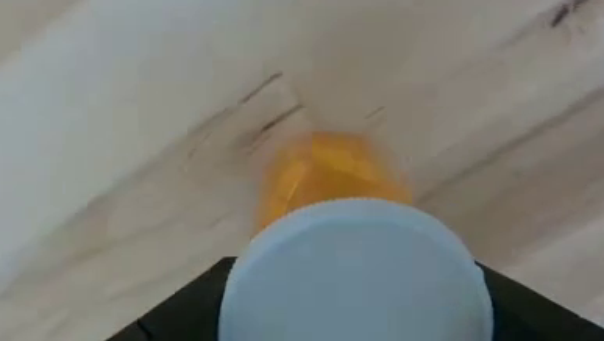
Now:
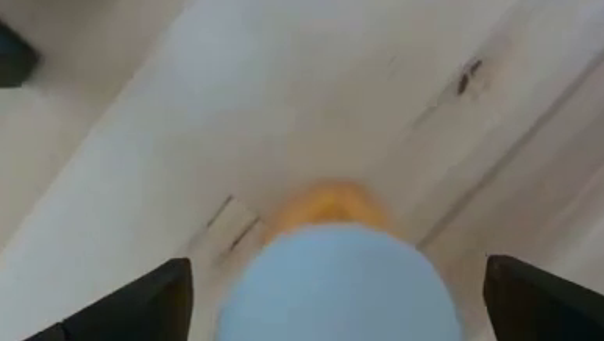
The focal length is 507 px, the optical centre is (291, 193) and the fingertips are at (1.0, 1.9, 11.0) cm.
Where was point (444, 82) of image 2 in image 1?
[540, 10]
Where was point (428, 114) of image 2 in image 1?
[513, 41]
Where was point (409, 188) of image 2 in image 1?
[464, 119]
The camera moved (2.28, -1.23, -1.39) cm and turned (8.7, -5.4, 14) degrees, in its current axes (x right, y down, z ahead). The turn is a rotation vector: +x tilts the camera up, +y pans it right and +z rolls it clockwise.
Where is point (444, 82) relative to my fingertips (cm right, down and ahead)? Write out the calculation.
Same point in image 1: (540, 10)
Lens distortion: small
With the camera's turn undone = (540, 10) rotated by (-8.7, 5.4, -14) degrees = (544, 27)
Shift in x = 544 - 444 = 100 px
Pixels from centre = 544 - 291 = 253 px
Depth = (focal length * move right - pixels from centre * move ahead) / shift = (507 * 2.28 - 253 * (-1.39)) / 100 = (1155.96 - (-351.67)) / 100 = 1507.63 / 100 = 15.1 cm
Right of the camera = (x - centre x) * depth / focal length = (444 - 291) * 15.1 / 507 = 4.6 cm
Down from the camera = (y - centre y) * depth / focal length = (82 - 193) * 15.1 / 507 = -3.3 cm
Offset = (right, down, depth) - fingertips = (4.6, -3.3, 15.1) - (1.0, 1.9, 11.0) = (3.6, -5.2, 4.1) cm
Would closing now pinch that exact spot? no
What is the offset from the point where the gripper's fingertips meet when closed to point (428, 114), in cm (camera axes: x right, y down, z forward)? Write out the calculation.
Same point in image 1: (513, 41)
Lens distortion: small
With the camera's turn undone = (513, 41) rotated by (-8.7, 5.4, -14) degrees = (526, 62)
Shift in x = 526 - 428 = 98 px
Pixels from centre = 526 - 291 = 235 px
Depth = (focal length * move right - pixels from centre * move ahead) / shift = (507 * 2.28 - 235 * (-1.39)) / 98 = (1155.96 - (-326.65)) / 98 = 1482.61 / 98 = 15.1 cm
Right of the camera = (x - centre x) * depth / focal length = (428 - 291) * 15.1 / 507 = 4.1 cm
Down from the camera = (y - centre y) * depth / focal length = (114 - 193) * 15.1 / 507 = -2.4 cm
Offset = (right, down, depth) - fingertips = (4.1, -2.4, 15.1) - (1.0, 1.9, 11.0) = (3.1, -4.3, 4.1) cm
Would closing now pinch that exact spot? no
